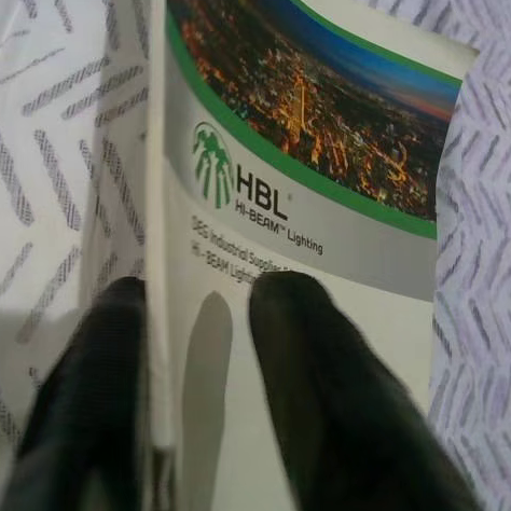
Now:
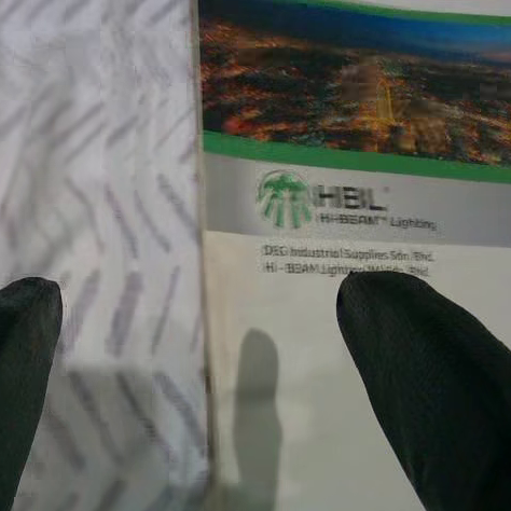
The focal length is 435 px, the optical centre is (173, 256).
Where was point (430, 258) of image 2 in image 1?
hidden
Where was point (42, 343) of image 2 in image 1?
on the gripper
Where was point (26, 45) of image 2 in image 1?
out of view
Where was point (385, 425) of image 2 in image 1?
on the gripper
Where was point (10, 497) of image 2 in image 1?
on the gripper
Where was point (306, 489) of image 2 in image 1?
out of view
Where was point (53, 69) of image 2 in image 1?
out of view
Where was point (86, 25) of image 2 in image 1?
out of view
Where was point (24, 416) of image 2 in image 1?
on the gripper
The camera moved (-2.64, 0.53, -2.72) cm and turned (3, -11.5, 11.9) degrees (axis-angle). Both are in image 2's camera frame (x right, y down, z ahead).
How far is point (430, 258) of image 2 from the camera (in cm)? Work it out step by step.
Match in image 1: hidden, so can't triangulate
Estimated depth ~ 19.2 cm
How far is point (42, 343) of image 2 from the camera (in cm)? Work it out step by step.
Match in image 1: it moves with the camera, so can't triangulate
Estimated depth ~ 9.0 cm
